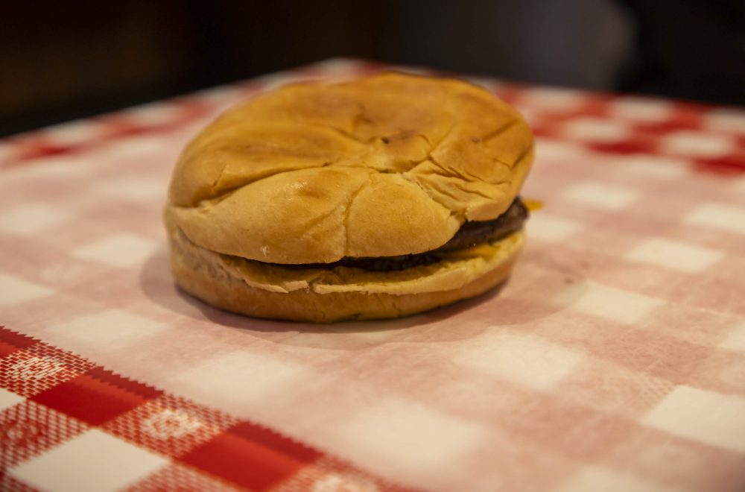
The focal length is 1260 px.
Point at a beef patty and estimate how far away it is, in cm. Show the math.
Position in the image: (454, 244)
Opposite edges: (282, 266), (526, 217)
Size in the image = √((526 − 282)² + (266 − 217)²) = 249 px
Physical size ≈ 7.0 cm
Distance = focal length × physical size ÷ size in the image = 1260 × 7.0 ÷ 249 = 35.4 cm
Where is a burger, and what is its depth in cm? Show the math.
Position in the image: (349, 200)
Opposite edges: (167, 230), (528, 168)
Size in the image = √((528 − 167)² + (230 − 168)²) = 366 px
Physical size ≈ 10.3 cm
Distance = focal length × physical size ÷ size in the image = 1260 × 10.3 ÷ 366 = 35.5 cm
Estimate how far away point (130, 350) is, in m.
0.343
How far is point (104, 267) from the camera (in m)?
0.401
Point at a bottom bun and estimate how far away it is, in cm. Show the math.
Position in the image: (316, 303)
Opposite edges: (176, 282), (501, 282)
Size in the image = 501 − 176 = 325 px
Physical size ≈ 9.1 cm
Distance = focal length × physical size ÷ size in the image = 1260 × 9.1 ÷ 325 = 35.3 cm
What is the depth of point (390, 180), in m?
0.349
